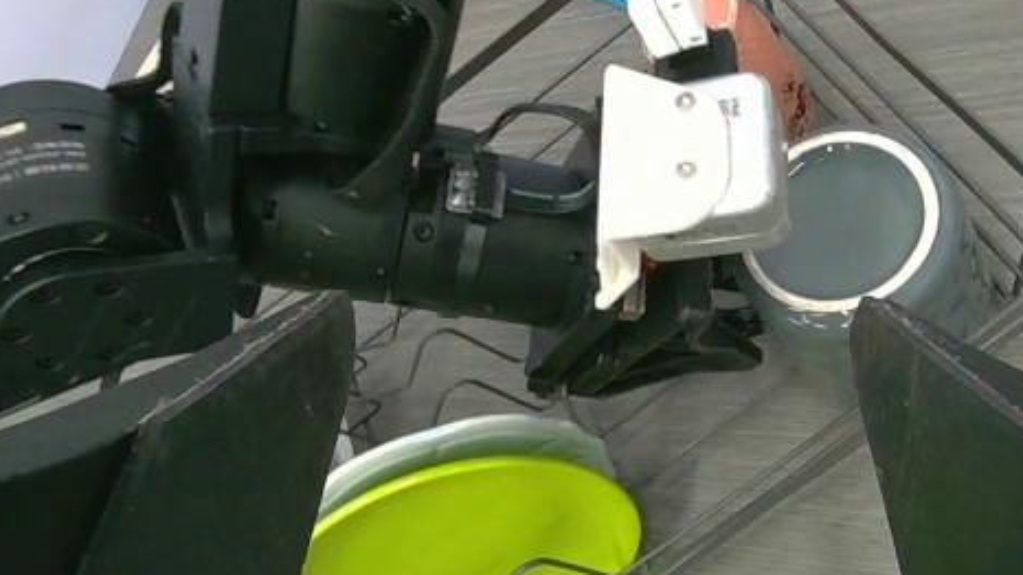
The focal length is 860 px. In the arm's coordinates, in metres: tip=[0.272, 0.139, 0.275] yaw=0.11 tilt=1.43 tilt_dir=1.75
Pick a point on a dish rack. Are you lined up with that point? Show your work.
Dish rack: pixel (692, 426)
Spot straight below the gripper: (895, 548)
Error right in the picture ≈ -0.085 m
Error up in the picture ≈ 0.062 m
Picture right, in the arm's axes = (cos(yaw), sin(yaw)) = (cos(0.11), sin(0.11)) = (0.994, 0.110)
Picture up, in the arm's axes = (-sin(yaw), cos(yaw)) = (-0.110, 0.994)
Move = error right × picture right + error up × picture up = -0.085 × (0.994, 0.110) + 0.062 × (-0.110, 0.994) = (-0.091, 0.052) m
New position = tip + move = (0.272, 0.139) + (-0.091, 0.052) = (0.181, 0.191) m
Length of the move = √((-0.091)² + 0.052²) = 0.105 m
Lined up (within 0.02 m)? 0.105 ≥ 0.02, so no
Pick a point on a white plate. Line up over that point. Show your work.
White plate: pixel (497, 433)
Spot straight below the gripper: (895, 548)
Error right in the picture ≈ -0.115 m
Error up in the picture ≈ 0.031 m
Picture right, in the arm's axes = (cos(yaw), sin(yaw)) = (cos(0.11), sin(0.11)) = (0.994, 0.110)
Picture up, in the arm's axes = (-sin(yaw), cos(yaw)) = (-0.110, 0.994)
Move = error right × picture right + error up × picture up = -0.115 × (0.994, 0.110) + 0.031 × (-0.110, 0.994) = (-0.118, 0.018) m
New position = tip + move = (0.272, 0.139) + (-0.118, 0.018) = (0.154, 0.157) m
Length of the move = √((-0.118)² + 0.018²) = 0.119 m
Lined up already (within 0.02 m)? 0.119 ≥ 0.02, so no
